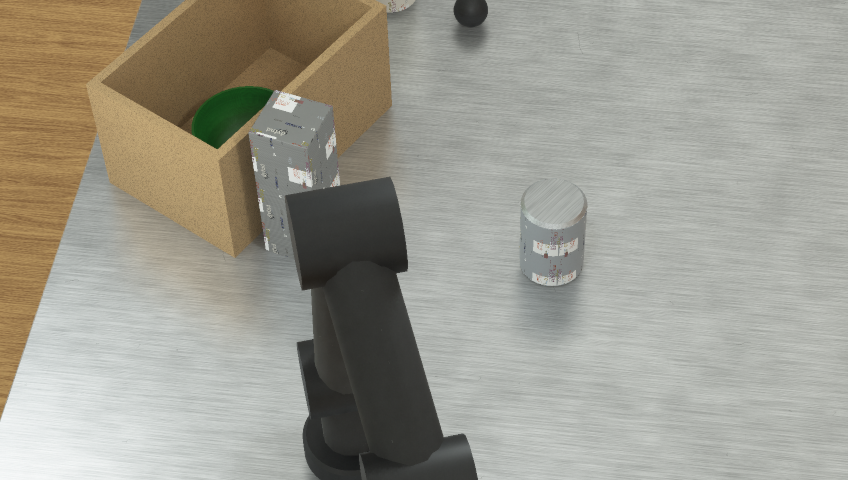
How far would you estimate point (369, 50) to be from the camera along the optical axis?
7.067 feet

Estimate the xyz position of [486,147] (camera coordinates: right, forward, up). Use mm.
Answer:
(76, 2220, 113)

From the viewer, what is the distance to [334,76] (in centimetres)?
211.4

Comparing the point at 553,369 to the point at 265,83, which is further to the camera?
the point at 265,83

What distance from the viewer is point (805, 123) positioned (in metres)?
2.23

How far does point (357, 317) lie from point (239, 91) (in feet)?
2.68

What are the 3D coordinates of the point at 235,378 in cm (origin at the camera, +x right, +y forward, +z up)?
(-20.8, 201.2, -15.3)

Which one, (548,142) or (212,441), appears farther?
(548,142)

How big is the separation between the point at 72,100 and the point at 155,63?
1.07 metres

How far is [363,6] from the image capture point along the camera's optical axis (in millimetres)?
2146

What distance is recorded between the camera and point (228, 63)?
2272mm

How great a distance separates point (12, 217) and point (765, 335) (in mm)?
1447

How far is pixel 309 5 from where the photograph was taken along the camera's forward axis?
221.6cm

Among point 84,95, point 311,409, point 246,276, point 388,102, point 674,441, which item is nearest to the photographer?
point 311,409

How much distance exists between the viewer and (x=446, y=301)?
81.58 inches

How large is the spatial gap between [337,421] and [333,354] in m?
0.18

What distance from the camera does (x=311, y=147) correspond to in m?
1.96

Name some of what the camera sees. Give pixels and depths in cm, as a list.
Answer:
- ball [470, 12]: 232.0 cm
